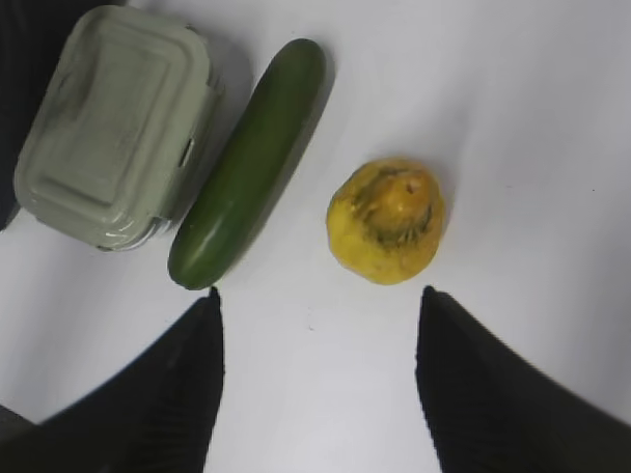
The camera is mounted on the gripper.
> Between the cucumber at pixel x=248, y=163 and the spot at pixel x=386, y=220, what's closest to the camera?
The spot at pixel x=386, y=220 is closer to the camera.
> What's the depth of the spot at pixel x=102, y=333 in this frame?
I'd estimate 0.372 m.
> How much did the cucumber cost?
Can't tell from the photo.
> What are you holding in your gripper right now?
Nothing.
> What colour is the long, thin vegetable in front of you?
It is dark green.
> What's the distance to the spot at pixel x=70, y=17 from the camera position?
0.342 m, roughly.
